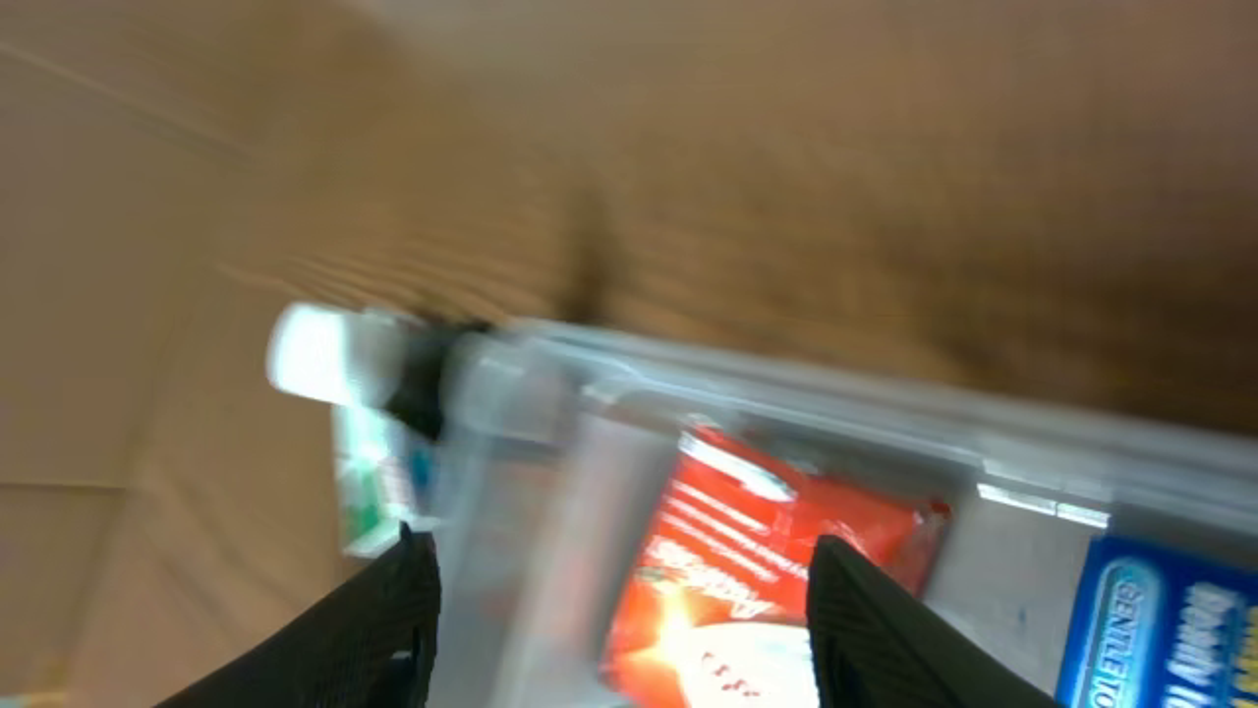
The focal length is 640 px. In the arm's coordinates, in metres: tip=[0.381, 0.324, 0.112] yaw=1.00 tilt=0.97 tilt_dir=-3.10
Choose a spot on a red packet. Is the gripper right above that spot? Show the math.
Red packet: at (710, 636)
Going straight down, the gripper lands at: (894, 572)
Error right in the picture ~ -0.036 m
Error up in the picture ~ -0.016 m
Picture right, in the arm's axes = (cos(yaw), sin(yaw)) = (cos(1.00), sin(1.00)) = (0.540, 0.841)
Picture up, in the arm's axes = (-sin(yaw), cos(yaw)) = (-0.841, 0.540)
Move = error right * picture right + error up * picture up = -0.036 * (0.540, 0.841) + (-0.016) * (-0.841, 0.540) = (-0.006, -0.039) m
New position = tip + move = (0.381, 0.324) + (-0.006, -0.039) = (0.375, 0.285) m
Length of the move = sqrt((-0.006)**2 + (-0.039)**2) = 0.039 m
Lined up (within 0.02 m)? 0.039 >= 0.02, so no
